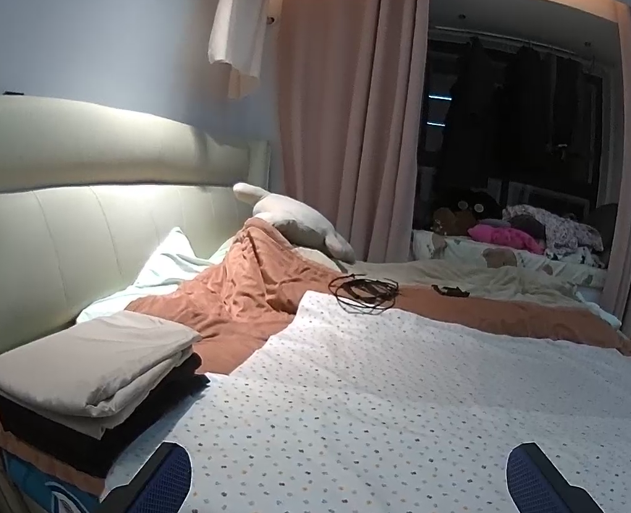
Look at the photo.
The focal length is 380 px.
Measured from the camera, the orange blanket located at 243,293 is 1.185 m away.
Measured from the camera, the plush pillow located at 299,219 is 1.423 m away.
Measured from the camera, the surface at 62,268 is 0.806 m away.
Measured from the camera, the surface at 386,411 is 0.607 m away.
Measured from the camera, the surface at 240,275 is 1.227 m away.
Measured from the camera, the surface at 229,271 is 1.268 m away.
